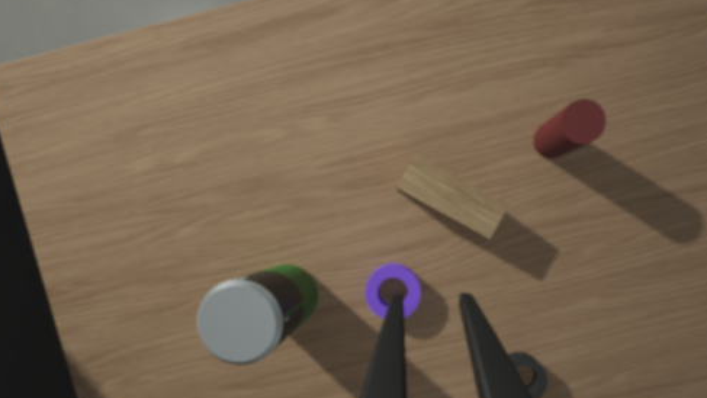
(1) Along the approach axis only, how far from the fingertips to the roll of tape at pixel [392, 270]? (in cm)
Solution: 21.6 cm.
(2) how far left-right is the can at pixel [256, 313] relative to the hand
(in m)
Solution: Left 0.116 m.
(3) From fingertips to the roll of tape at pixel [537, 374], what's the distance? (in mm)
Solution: 323 mm.
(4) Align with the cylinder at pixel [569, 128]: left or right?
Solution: Right.
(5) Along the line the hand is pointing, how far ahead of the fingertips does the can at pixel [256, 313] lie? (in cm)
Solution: 12.2 cm.
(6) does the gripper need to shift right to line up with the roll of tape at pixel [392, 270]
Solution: No.
